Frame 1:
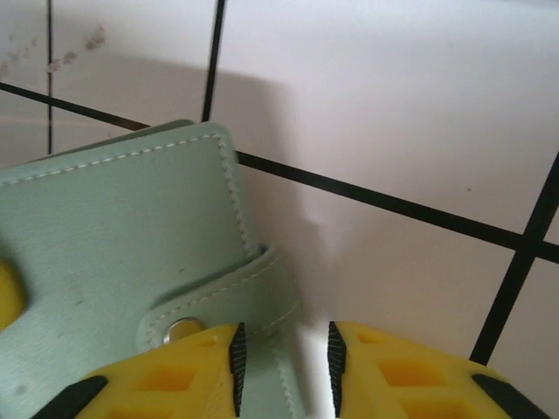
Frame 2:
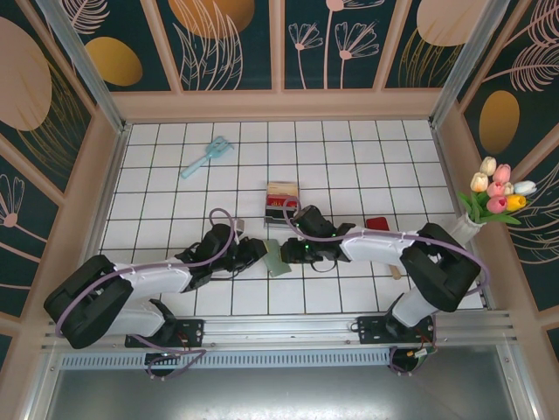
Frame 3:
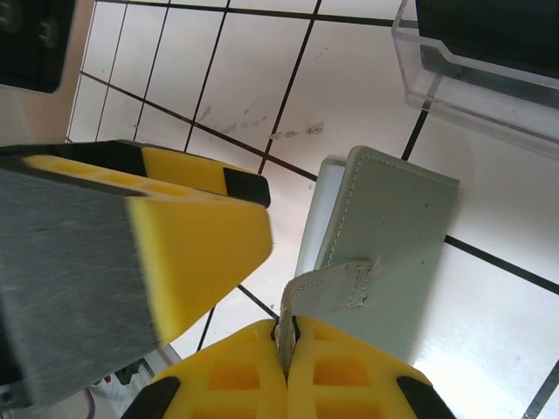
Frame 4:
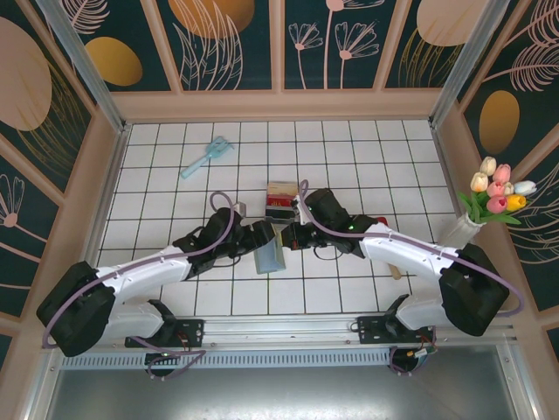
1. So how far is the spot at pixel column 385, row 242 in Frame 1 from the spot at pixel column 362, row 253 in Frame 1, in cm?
0.8cm
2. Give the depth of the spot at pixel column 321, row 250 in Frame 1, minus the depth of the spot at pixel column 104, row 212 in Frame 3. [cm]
3.2cm
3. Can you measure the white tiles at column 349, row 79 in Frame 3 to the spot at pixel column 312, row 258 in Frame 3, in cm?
11.6cm
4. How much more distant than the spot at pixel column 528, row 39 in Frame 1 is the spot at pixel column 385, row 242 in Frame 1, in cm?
2.2cm
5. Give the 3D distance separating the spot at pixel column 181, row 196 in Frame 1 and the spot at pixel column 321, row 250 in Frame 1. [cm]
4.4cm
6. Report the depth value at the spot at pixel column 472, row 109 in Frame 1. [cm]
7.9cm
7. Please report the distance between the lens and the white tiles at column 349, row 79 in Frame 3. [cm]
21.4cm
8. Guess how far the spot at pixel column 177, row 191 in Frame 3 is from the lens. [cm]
8.9cm
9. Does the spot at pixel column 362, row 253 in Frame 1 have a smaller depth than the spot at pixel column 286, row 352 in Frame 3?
no
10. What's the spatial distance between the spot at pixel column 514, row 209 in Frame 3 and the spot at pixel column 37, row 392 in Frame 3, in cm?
18.6cm
